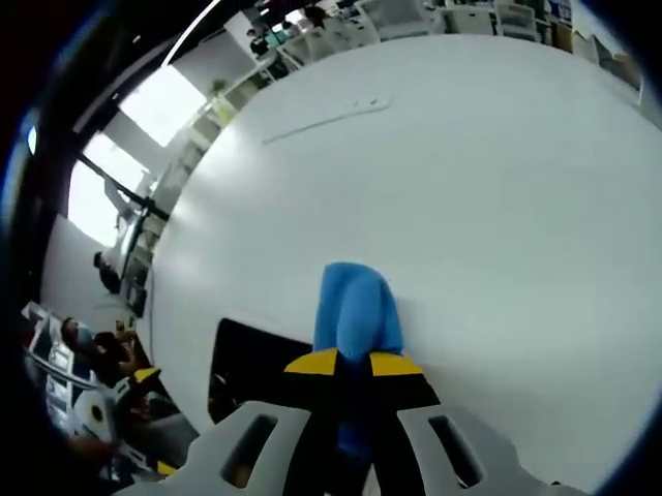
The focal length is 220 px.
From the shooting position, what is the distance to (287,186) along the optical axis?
0.311m

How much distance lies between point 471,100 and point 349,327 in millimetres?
360

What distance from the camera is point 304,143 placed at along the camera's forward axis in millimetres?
347

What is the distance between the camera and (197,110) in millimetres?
3182

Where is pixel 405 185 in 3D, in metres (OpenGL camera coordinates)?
(0.068, 0.073, -0.222)

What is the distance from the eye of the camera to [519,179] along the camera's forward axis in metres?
0.165

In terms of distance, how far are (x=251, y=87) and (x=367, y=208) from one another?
177.49 inches

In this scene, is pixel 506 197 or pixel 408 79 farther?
pixel 408 79

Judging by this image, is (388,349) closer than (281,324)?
Yes

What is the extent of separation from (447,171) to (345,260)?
0.484 feet

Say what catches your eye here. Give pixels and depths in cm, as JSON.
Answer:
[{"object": "folded blue cleaning cloth", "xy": [355, 306], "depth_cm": 11.7}]

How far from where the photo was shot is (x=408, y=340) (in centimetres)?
16.2

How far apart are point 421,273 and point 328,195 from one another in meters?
0.149

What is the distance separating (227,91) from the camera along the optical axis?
8.771ft

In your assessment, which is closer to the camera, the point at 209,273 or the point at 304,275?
the point at 304,275

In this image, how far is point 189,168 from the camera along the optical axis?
3.532m

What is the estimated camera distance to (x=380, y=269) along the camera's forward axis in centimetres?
19.7

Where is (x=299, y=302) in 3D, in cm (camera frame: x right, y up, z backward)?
(-4.5, -5.2, -22.0)
